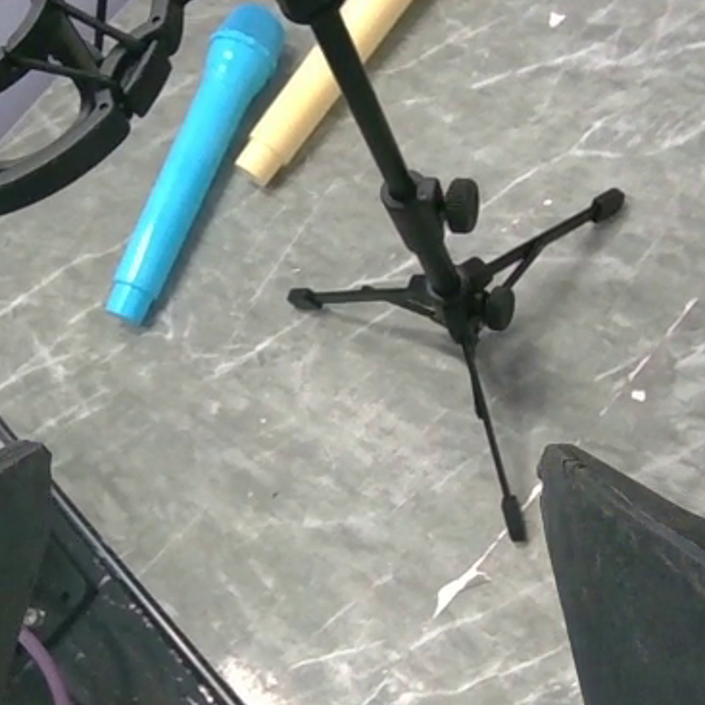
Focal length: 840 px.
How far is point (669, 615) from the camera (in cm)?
9.2
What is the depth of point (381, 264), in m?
0.508
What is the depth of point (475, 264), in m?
0.411
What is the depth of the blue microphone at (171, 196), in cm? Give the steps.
True size ≈ 23.3 cm
Edge pixels: (113, 314), (265, 10)
Size in pixels = √((265 - 113)² + (314 - 10)²) = 340 px
Distance = focal length × true size / size in pixels = 840 × 23.3 / 340 = 57.6 cm
